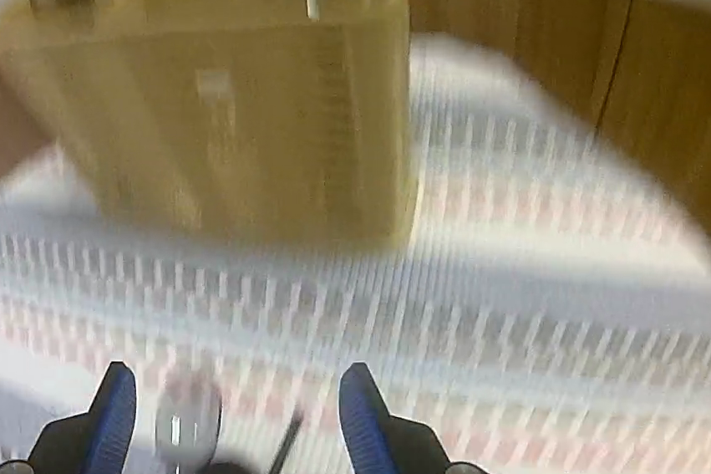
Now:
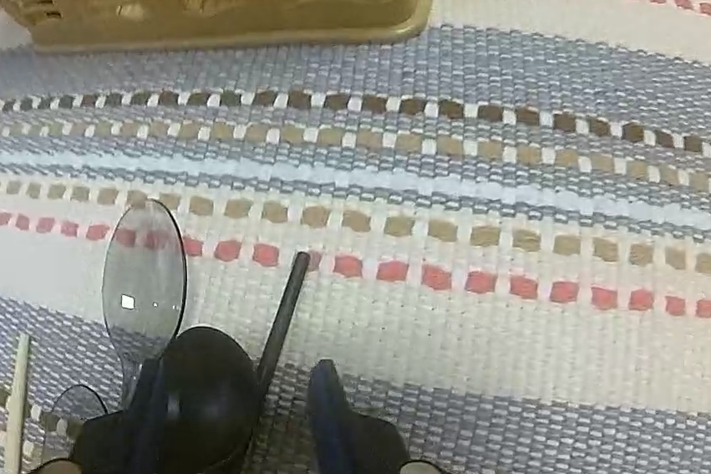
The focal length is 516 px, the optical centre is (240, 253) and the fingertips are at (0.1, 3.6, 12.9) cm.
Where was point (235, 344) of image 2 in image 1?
[247, 471]
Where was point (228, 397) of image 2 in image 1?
out of view
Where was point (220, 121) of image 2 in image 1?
[250, 300]
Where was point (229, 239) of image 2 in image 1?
[249, 393]
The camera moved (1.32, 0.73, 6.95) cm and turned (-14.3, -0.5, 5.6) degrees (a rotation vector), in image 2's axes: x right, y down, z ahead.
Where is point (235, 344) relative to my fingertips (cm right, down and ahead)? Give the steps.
In image 1: (247, 471)
Lens distortion: too large to triangulate
Depth by eye ≈ 14.2 cm
Right of the camera = (x − centre x) × depth ÷ focal length = (235 − 240) × 14.2 ÷ 516 = -0.1 cm
Down from the camera = (y − centre y) × depth ÷ focal length = (344 − 253) × 14.2 ÷ 516 = 2.5 cm
Offset = (right, down, depth) − fingertips = (-0.1, 2.5, 14.2) − (0.1, 3.6, 12.9) = (-0.2, -1.1, 1.3) cm
Between the fingers? no
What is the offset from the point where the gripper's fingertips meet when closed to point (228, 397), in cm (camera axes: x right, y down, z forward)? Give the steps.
In image 1: out of view, so can't triangulate
Depth by eye ≈ 12.9 cm
Right of the camera = (x − centre x) × depth ÷ focal length = (228 − 240) × 12.9 ÷ 516 = -0.3 cm
Down from the camera = (y − centre y) × depth ÷ focal length = (397 − 253) × 12.9 ÷ 516 = 3.6 cm
Offset = (right, down, depth) − fingertips = (-0.3, 3.6, 12.9) − (0.1, 3.6, 12.9) = (-0.4, 0.0, 0.0) cm
Between the fingers? yes
